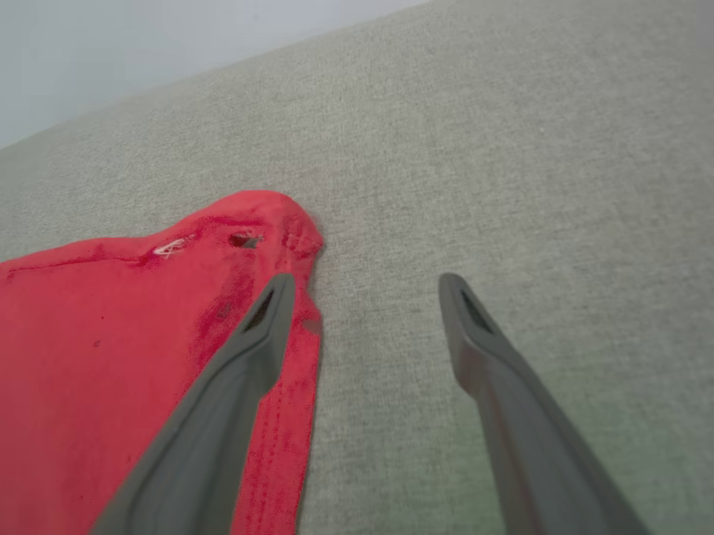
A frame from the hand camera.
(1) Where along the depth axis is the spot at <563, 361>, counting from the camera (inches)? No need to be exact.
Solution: 5
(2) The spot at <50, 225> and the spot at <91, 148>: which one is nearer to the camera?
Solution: spot at <50, 225>
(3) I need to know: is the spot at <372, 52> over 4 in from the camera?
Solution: Yes
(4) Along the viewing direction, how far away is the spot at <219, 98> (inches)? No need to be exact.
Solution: 11
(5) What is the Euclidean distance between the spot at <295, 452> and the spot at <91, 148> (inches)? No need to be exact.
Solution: 12
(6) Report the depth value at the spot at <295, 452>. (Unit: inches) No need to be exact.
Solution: 5
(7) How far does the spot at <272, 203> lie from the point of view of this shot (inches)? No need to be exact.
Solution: 6
